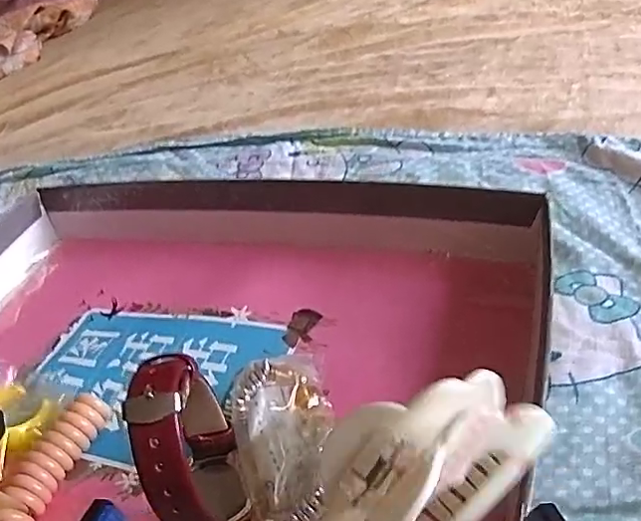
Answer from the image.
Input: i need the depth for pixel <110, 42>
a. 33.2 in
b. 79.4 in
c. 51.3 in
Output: a.
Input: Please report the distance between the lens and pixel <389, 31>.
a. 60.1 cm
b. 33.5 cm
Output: a.
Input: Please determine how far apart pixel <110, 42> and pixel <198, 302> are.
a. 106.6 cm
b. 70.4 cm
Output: b.
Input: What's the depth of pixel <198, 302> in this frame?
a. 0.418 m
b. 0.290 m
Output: b.
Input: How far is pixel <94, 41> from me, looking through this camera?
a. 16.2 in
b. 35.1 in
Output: b.
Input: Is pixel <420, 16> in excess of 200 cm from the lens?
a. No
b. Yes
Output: a.
